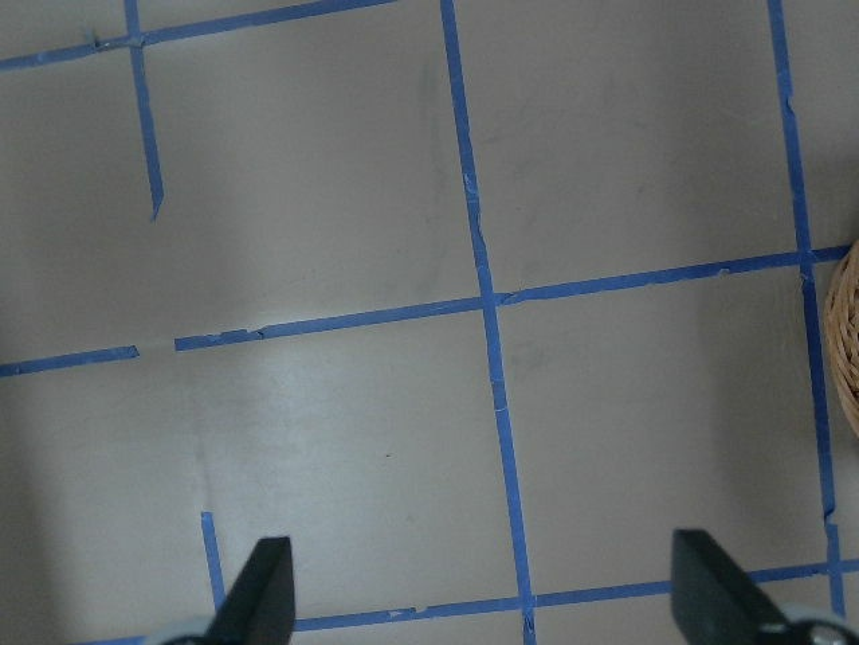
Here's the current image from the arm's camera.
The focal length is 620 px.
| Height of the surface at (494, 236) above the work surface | 0 mm. |
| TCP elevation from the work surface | 321 mm. |
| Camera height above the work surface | 478 mm. |
